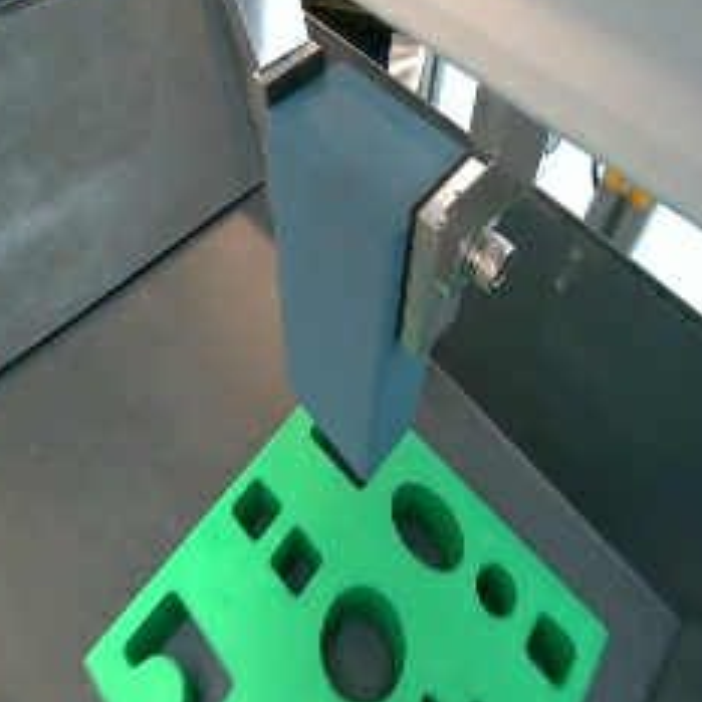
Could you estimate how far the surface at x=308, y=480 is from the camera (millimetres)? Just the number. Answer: 334
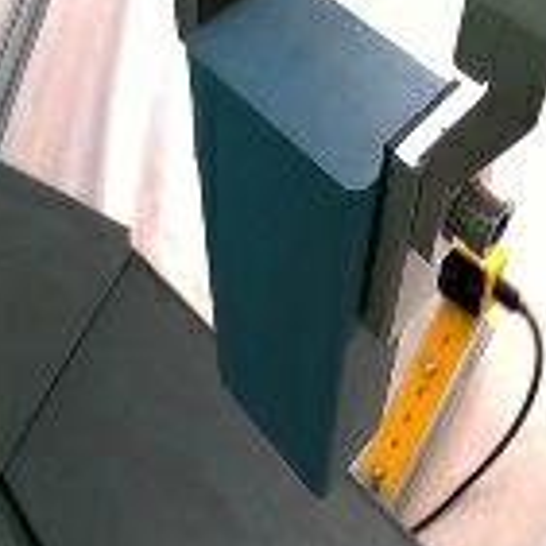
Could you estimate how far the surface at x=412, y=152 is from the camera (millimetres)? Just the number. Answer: 106
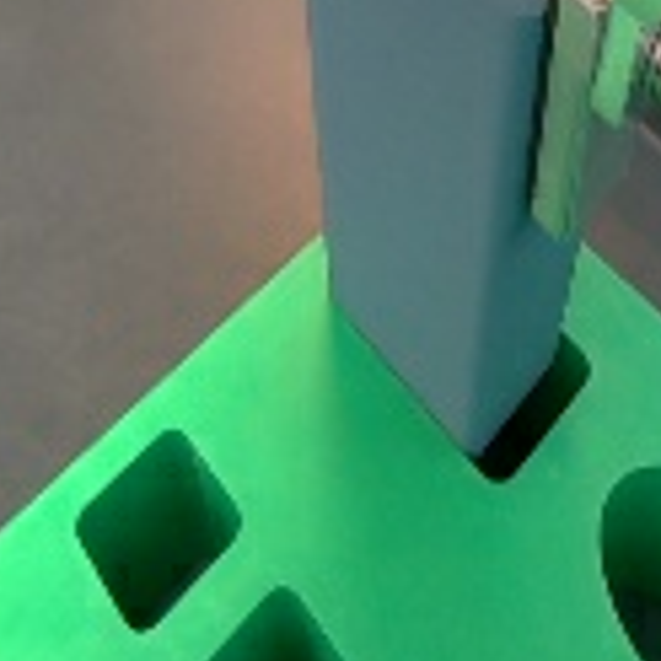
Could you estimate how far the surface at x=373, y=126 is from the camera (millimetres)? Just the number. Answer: 147
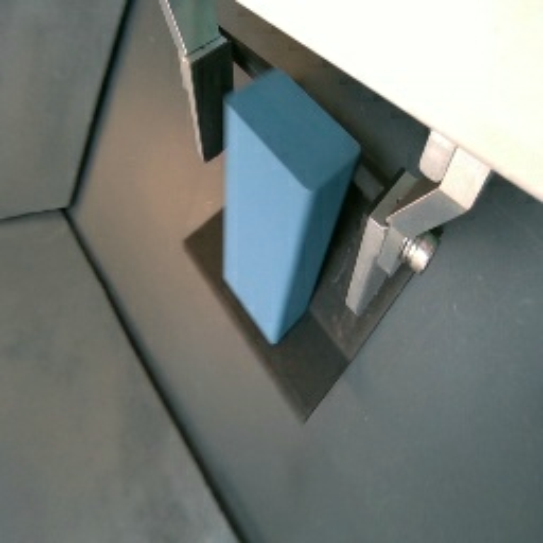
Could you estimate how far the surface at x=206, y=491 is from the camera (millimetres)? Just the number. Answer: 270
